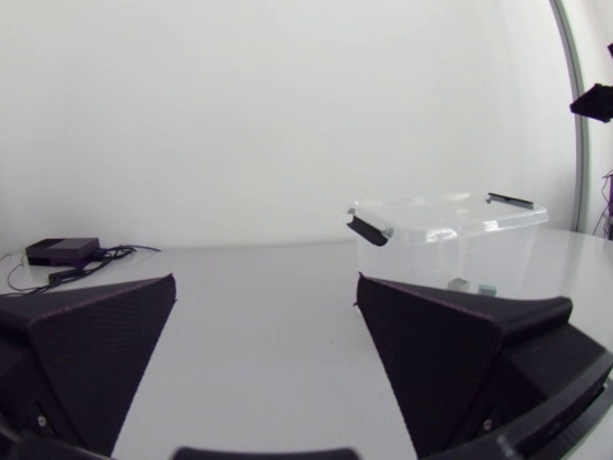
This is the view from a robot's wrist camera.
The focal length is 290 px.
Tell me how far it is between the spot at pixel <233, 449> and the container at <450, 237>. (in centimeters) 29.4 centimeters
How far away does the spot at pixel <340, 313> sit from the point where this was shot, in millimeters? 460 millimeters
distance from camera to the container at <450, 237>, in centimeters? 27.3 centimeters
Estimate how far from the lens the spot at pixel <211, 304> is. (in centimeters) 48.4 centimeters
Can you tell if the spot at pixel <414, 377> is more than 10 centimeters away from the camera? Nope
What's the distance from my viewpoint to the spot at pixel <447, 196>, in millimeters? 473 millimeters
